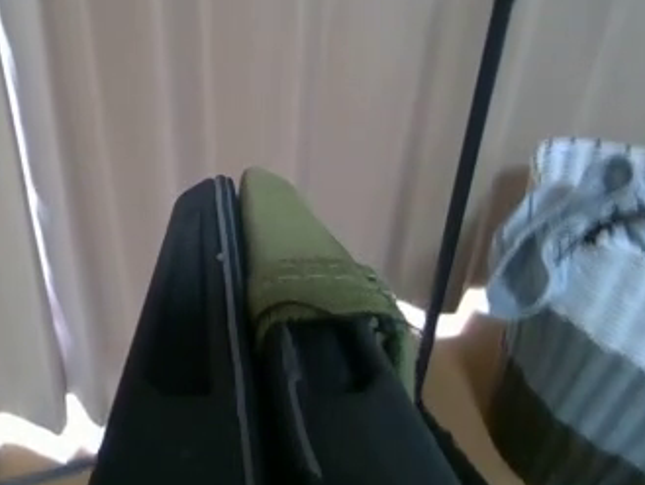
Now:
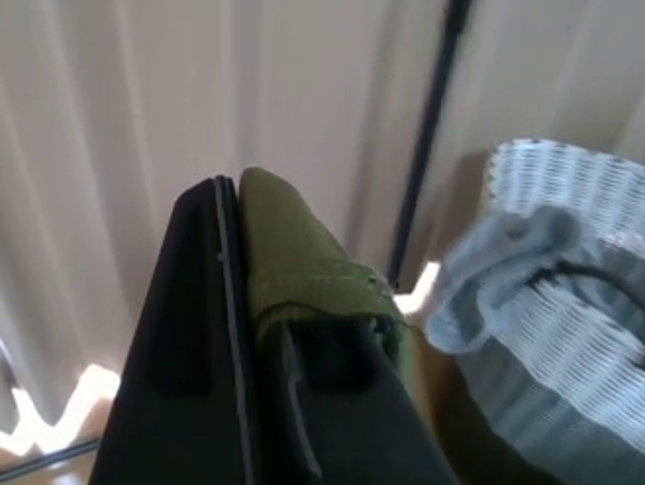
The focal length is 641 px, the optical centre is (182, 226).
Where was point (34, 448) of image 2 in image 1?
[80, 451]
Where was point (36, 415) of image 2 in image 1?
[85, 416]
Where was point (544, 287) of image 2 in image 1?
[603, 239]
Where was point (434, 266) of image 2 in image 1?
[475, 291]
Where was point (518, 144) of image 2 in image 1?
[557, 144]
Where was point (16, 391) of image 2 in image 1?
[67, 392]
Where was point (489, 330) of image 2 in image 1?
[550, 293]
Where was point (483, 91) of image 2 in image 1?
[518, 97]
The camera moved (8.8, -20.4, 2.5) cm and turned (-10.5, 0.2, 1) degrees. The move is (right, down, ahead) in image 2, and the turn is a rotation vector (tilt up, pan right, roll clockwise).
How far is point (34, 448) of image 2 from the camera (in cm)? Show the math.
In image 1: (80, 451)
Lens distortion: small
With the camera's turn undone = (80, 451) rotated by (10.5, -0.2, -1) degrees = (85, 327)
Parallax in y = 327 - 448 = -121 px
Pixels from centre = 327 - 226 = 101 px
Depth = (focal length × move down - pixels from centre × move ahead) / parallax = (641 × (-20.4) - 101 × 2.5) / (-121) = (-13076.4 - 252.5) / (-121) = -13328.9 / (-121) = 110.2 cm
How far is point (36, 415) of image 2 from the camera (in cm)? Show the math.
In image 1: (85, 416)
Lens distortion: small
With the camera's turn undone = (85, 416) rotated by (10.5, -0.2, -1) degrees = (88, 295)
Parallax in y = 295 - 415 = -120 px
Pixels from centre = 295 - 226 = 69 px
Depth = (focal length × move down - pixels from centre × move ahead) / parallax = (641 × (-20.4) - 69 × 2.5) / (-120) = (-13076.4 - 172.5) / (-120) = -13248.9 / (-120) = 110.4 cm
